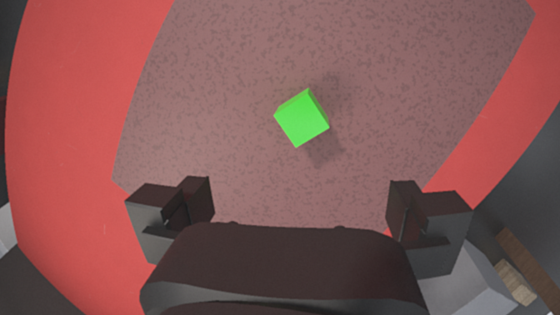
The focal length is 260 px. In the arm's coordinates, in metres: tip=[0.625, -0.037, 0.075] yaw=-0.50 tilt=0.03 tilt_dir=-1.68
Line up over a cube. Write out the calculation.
Cube: pixel (302, 117)
Spot straight below the gripper: (305, 134)
Offset right in the picture ≈ -0.002 m
Offset up in the picture ≈ 0.015 m
Picture right, in the arm's axes = (cos(yaw), sin(yaw)) = (cos(-0.50), sin(-0.50)) = (0.878, -0.479)
Picture up, in the arm's axes = (-sin(yaw), cos(yaw)) = (0.479, 0.878)
Move = offset right × picture right + offset up × picture up = -0.002 × (0.878, -0.479) + 0.015 × (0.479, 0.878) = (0.005, 0.014) m
New position = tip + move = (0.625, -0.037) + (0.005, 0.014) = (0.630, -0.023) m
Distance to move = √(0.005² + 0.014²) = 0.015 m
Lined up before the move (within 0.02 m)? 0.015 < 0.02, so yes
